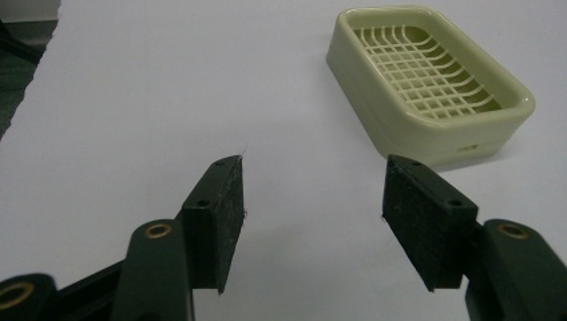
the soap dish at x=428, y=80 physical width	13.1 cm
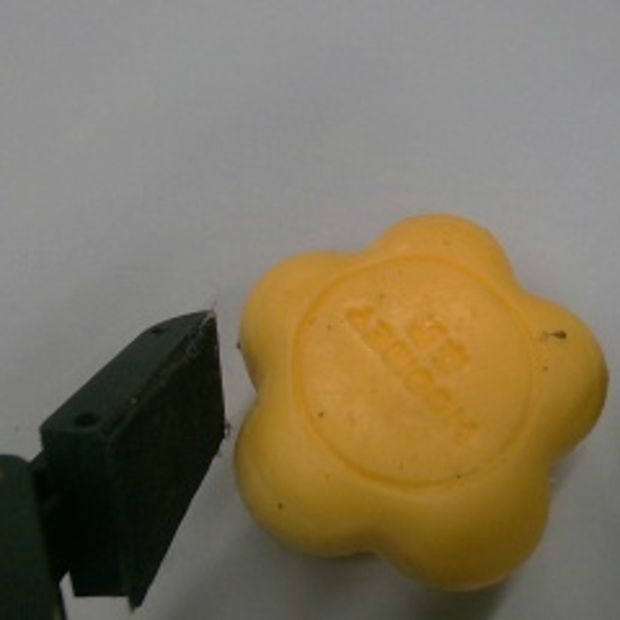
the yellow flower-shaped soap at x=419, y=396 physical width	5.8 cm
